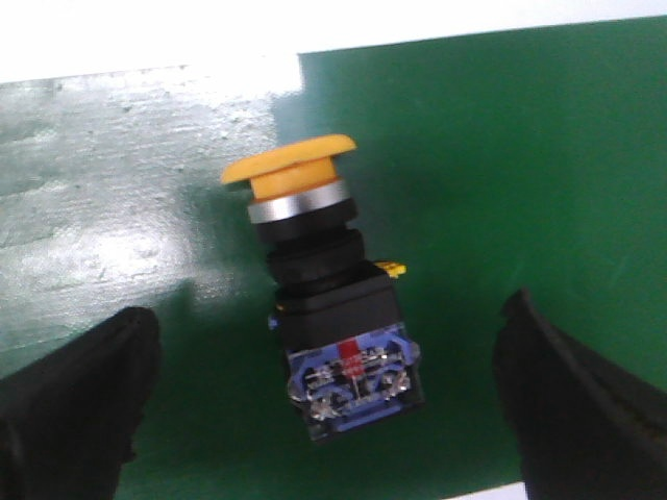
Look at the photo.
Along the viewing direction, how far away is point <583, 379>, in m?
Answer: 0.078 m
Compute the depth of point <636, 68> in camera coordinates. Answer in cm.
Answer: 18.2 cm
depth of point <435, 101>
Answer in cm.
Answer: 17.1 cm
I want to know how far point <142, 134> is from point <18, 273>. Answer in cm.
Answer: 5.4 cm
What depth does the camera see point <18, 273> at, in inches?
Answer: 5.9 in
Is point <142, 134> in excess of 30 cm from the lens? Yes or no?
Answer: no
